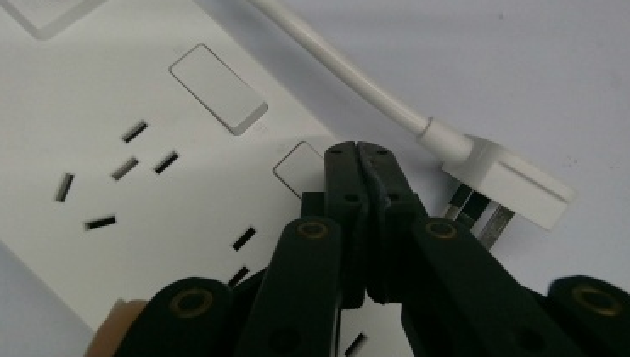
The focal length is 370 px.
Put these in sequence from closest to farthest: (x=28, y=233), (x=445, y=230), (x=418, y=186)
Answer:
(x=445, y=230) < (x=28, y=233) < (x=418, y=186)

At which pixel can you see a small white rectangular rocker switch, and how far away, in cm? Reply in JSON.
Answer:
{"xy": [298, 167], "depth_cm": 11.2}

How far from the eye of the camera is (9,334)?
0.377 ft

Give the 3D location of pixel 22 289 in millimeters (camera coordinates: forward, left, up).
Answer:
(118, 90, -34)

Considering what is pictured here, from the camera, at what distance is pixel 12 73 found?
106 millimetres

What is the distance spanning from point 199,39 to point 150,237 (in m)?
0.061

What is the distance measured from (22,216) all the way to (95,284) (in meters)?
0.026

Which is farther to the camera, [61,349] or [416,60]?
[416,60]

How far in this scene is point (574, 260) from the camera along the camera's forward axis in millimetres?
146

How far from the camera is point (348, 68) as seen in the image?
0.409 ft

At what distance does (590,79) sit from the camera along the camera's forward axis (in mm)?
164

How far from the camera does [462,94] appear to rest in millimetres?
153

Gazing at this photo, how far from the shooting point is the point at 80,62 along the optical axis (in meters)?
0.109

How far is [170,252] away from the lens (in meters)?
0.103

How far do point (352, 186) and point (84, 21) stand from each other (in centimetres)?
9.5

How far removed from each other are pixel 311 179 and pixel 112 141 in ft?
0.189

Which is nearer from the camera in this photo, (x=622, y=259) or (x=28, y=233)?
(x=28, y=233)

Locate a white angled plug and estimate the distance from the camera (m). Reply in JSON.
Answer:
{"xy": [506, 191], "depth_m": 0.113}

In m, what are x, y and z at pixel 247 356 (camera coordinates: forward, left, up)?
(0.048, 0.009, -0.023)
